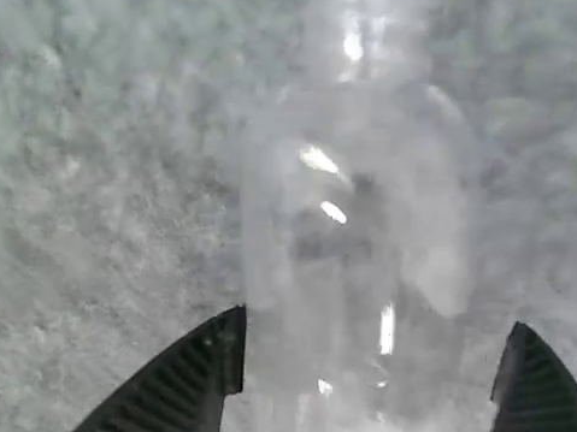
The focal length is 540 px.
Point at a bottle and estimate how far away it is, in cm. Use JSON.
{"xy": [359, 158], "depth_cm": 11.4}
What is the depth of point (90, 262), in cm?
12.8
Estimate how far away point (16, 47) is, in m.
0.108
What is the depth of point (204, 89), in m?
0.113
